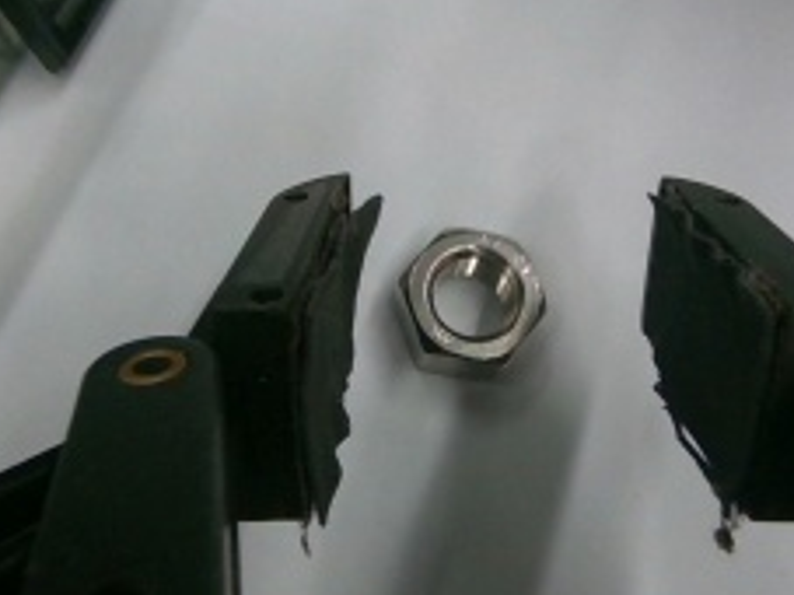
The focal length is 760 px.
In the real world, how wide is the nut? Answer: 0.9 in.
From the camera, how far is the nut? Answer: 4.6 in.
